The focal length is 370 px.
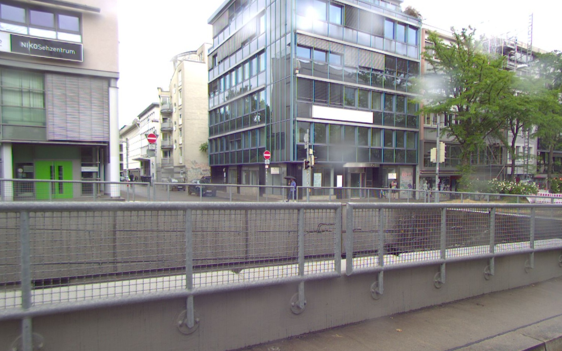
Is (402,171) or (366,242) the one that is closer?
(366,242)

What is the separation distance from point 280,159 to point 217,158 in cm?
1341

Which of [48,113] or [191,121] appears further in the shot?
[191,121]

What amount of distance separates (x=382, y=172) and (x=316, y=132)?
320 inches

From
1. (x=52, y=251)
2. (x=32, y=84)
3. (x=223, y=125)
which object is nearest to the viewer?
(x=52, y=251)

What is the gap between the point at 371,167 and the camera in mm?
33208

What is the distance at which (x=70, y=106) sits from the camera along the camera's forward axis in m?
19.8

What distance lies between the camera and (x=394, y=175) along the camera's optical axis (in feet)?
113

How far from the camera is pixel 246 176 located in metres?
34.9

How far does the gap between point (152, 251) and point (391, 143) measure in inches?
1074

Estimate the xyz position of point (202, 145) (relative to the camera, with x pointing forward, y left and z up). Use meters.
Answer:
(53.14, 11.40, 4.24)

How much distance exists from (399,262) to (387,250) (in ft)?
2.42

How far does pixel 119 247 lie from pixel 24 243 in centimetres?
215

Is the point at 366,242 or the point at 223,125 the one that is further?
the point at 223,125

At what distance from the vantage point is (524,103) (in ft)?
94.4

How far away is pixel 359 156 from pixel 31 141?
918 inches

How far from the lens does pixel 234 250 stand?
1162 cm

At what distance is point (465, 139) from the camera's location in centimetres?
3011

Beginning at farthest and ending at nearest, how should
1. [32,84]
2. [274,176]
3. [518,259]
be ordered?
1. [274,176]
2. [32,84]
3. [518,259]

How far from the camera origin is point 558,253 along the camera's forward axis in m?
5.83

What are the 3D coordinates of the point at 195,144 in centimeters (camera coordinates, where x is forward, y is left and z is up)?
(5359, 1254, 433)

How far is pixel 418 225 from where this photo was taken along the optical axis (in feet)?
13.0

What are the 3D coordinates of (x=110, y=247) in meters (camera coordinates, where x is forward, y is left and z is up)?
(9.70, 4.57, -1.86)
